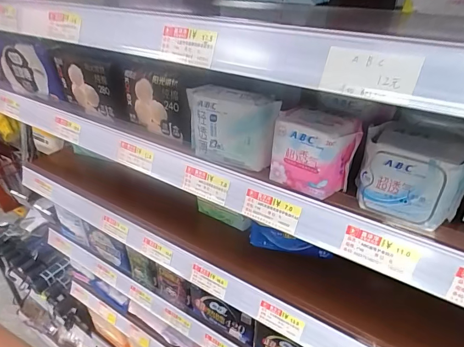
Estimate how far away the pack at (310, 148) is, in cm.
35.6
